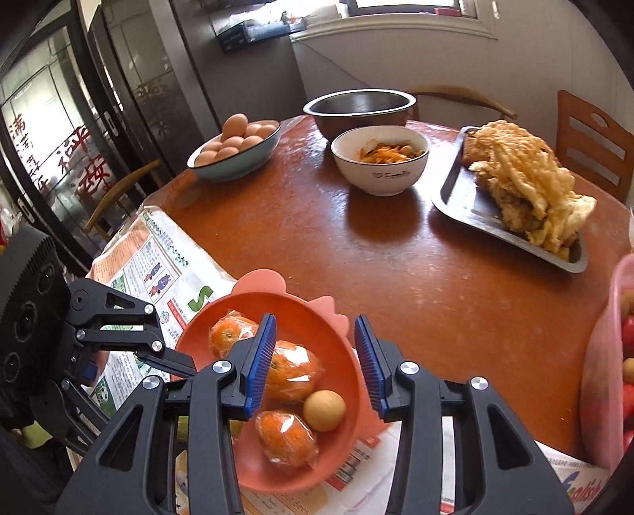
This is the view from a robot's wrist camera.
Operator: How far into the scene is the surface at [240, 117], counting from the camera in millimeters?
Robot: 380
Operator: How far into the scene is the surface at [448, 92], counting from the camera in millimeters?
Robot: 696
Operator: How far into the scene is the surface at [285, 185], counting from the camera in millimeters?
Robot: 334
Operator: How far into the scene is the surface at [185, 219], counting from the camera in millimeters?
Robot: 344
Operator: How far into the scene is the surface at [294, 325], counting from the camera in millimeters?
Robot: 178
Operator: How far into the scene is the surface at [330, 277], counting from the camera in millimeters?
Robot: 217
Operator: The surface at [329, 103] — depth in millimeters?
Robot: 394
